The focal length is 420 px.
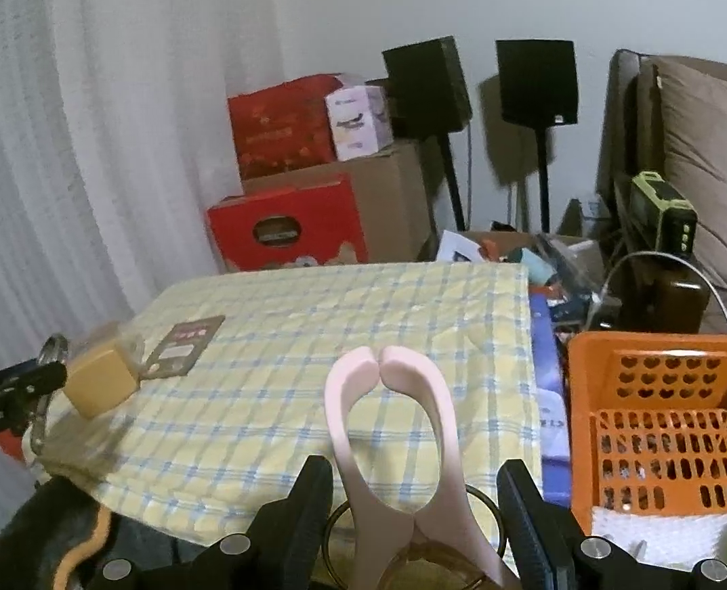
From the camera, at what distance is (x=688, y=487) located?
0.259 meters

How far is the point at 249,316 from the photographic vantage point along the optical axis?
50.2cm

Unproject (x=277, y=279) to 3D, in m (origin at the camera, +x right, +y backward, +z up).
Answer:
(-0.122, -0.583, 0.024)

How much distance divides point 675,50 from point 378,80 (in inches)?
32.34

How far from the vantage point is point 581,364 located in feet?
1.129

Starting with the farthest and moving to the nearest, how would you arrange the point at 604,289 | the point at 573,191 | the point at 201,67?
the point at 573,191
the point at 201,67
the point at 604,289

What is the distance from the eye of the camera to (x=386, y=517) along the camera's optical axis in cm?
9.4

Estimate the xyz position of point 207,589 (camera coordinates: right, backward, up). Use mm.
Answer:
(-30, -57, -51)

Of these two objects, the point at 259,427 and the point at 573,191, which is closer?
the point at 259,427

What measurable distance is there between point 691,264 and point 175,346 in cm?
67.2

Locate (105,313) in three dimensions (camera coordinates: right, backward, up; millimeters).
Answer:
(-467, -648, -15)

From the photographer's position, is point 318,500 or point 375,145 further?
point 375,145

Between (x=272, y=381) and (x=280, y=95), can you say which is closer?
(x=272, y=381)

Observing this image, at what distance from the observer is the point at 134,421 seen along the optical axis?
36.4 centimetres

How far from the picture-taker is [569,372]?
338mm

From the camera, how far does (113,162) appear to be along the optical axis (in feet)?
1.930

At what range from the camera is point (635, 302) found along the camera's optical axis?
482 millimetres

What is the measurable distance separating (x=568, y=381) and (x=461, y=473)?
0.904 ft

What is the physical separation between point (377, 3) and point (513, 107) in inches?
19.27

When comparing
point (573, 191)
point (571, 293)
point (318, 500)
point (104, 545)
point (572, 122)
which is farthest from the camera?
point (573, 191)

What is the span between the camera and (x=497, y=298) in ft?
1.329

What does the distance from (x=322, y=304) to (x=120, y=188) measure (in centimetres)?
43.9

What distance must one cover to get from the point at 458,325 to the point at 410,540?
0.310 meters
